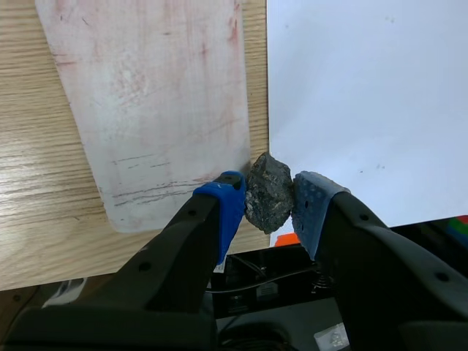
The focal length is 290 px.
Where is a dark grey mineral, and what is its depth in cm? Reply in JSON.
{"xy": [268, 195], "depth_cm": 12.9}
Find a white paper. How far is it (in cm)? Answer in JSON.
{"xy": [368, 74], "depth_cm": 12.1}
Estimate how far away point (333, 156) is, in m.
0.135
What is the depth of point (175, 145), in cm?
10.7
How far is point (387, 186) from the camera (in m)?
0.149
